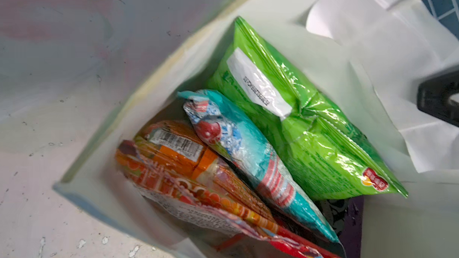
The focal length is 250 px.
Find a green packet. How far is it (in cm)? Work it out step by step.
Pixel: (337, 167)
Edges: (227, 49), (364, 194)
Apparent size = √((364 - 227)² + (194 - 49)²) = 199 px
Real size ≈ 12.9 cm
Depth = focal length · real size / apparent size = 250 · 12.9 / 199 = 16.2 cm
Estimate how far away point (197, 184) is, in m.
0.140
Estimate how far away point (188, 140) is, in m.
0.153
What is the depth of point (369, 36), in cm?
12.6
